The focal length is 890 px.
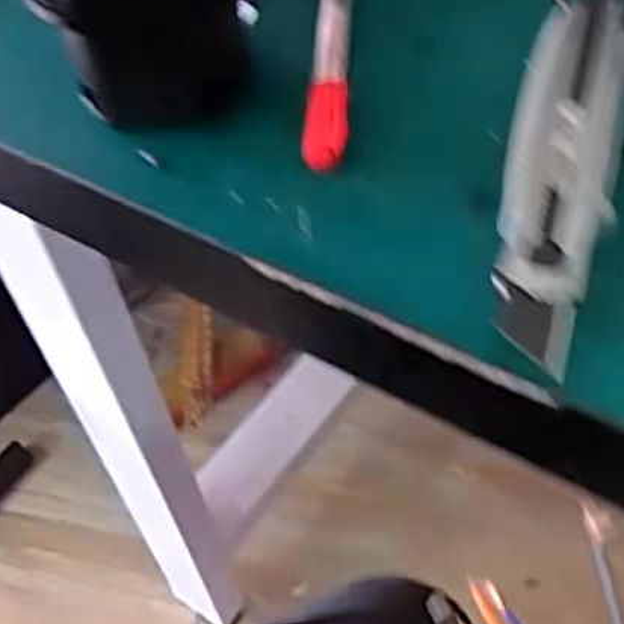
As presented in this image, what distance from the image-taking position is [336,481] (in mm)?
1168

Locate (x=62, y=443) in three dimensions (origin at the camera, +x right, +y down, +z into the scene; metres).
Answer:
(-0.334, 0.177, 1.216)

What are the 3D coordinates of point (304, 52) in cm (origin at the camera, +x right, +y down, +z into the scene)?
(-0.3, -9.9, 33.9)

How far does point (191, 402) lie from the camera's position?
1109 millimetres

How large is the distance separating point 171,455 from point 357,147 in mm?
474

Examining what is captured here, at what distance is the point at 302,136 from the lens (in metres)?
0.30

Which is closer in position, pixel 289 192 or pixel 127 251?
pixel 289 192

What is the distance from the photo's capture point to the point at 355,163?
0.30 meters

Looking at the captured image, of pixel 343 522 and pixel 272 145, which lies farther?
pixel 343 522

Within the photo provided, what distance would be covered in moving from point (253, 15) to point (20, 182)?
0.11 m

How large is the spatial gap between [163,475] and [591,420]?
55.0 cm

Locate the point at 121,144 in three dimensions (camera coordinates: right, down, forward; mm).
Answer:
(-68, -60, 323)

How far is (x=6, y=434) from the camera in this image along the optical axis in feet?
4.01

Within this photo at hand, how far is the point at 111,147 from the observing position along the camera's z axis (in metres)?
0.32

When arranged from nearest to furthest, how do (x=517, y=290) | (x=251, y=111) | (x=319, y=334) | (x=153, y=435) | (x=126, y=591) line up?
1. (x=517, y=290)
2. (x=319, y=334)
3. (x=251, y=111)
4. (x=153, y=435)
5. (x=126, y=591)

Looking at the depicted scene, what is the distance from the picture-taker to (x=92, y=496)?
46.58 inches

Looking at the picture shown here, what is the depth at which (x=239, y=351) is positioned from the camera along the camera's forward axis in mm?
1254

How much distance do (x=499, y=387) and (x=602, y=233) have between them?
0.181ft

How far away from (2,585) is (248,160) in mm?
972

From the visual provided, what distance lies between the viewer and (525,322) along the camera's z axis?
0.24 m

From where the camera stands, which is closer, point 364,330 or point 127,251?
point 364,330

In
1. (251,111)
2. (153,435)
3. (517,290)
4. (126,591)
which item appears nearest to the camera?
(517,290)

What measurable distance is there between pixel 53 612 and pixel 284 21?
92.6 cm
